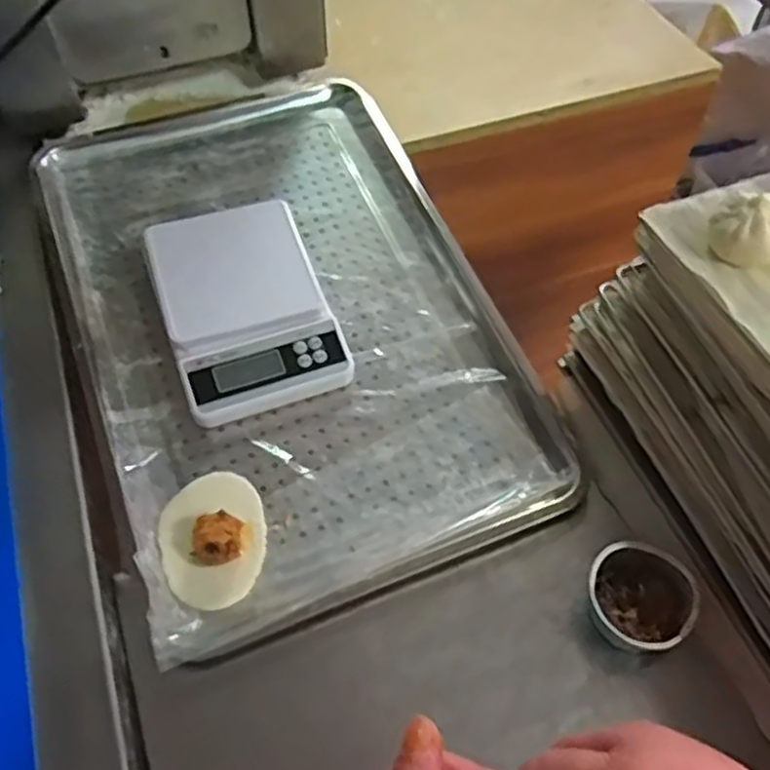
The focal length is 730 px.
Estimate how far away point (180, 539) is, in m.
0.579
